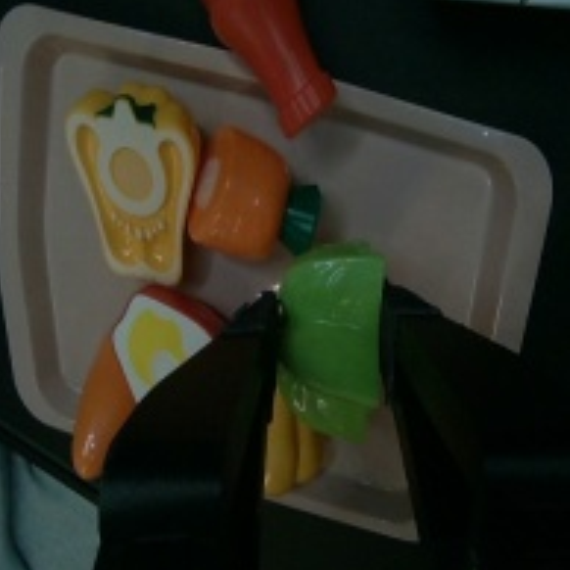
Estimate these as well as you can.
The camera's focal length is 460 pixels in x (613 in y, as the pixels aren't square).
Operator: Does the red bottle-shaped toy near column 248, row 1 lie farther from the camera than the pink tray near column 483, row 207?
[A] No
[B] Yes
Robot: A
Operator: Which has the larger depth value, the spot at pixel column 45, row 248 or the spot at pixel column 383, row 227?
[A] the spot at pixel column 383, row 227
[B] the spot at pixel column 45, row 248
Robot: B
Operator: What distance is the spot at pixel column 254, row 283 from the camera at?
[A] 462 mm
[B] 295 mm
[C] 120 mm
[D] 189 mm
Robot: D
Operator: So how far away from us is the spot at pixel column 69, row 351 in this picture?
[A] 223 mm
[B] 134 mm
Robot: A
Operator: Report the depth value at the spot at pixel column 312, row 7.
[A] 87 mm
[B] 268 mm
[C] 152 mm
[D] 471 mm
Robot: C
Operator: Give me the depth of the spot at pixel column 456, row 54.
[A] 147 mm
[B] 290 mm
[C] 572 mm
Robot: A
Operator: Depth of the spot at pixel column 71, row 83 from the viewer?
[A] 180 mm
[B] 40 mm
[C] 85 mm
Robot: A
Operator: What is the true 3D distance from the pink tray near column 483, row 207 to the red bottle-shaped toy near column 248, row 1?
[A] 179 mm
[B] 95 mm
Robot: B
